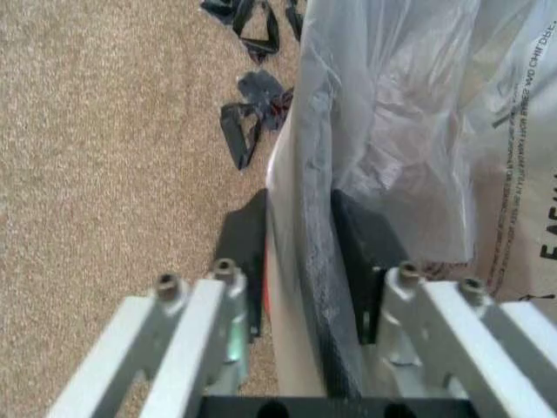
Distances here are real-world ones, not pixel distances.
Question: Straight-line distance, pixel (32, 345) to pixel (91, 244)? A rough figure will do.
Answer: approximately 3 inches

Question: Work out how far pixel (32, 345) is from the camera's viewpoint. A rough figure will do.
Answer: approximately 11 inches

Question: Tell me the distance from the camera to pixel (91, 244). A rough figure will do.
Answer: approximately 12 inches

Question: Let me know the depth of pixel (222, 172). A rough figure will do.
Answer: approximately 13 inches

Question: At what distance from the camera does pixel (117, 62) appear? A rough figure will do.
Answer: approximately 13 inches

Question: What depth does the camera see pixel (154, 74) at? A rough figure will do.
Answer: approximately 13 inches

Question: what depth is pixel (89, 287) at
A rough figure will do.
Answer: approximately 11 inches

